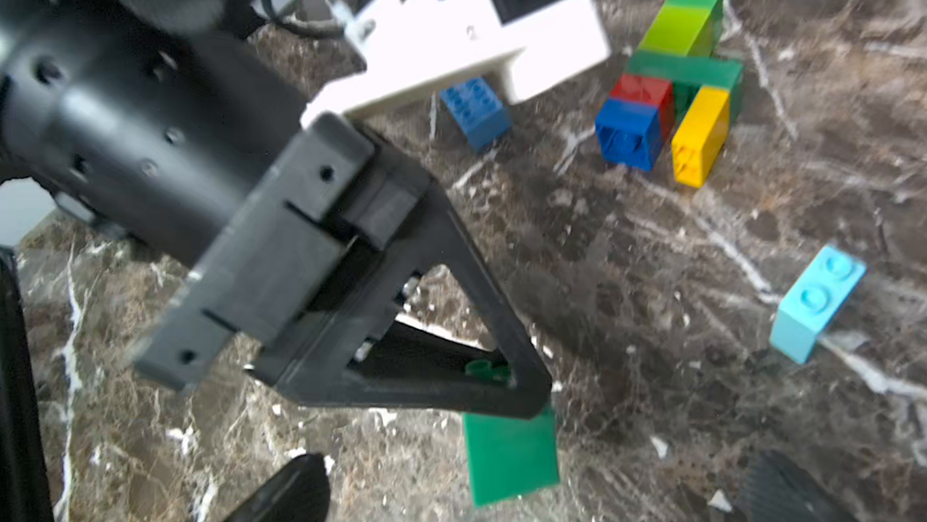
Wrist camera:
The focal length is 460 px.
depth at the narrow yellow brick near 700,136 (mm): 233
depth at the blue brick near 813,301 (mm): 169
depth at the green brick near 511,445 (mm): 160
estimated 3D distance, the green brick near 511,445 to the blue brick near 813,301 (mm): 121
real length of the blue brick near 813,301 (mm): 46
